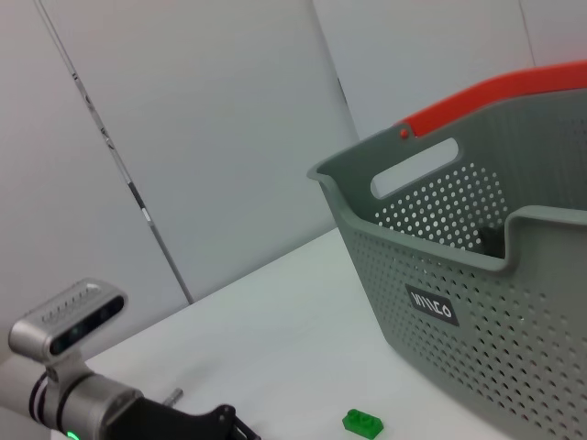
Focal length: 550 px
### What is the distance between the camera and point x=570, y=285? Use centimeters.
26.5 cm or so.

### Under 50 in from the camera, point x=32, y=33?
yes

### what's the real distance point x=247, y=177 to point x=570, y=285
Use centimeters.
roughly 68.4 cm

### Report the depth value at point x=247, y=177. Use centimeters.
90.7 cm.

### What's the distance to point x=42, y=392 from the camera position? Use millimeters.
About 460 mm.

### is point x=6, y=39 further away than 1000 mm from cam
no

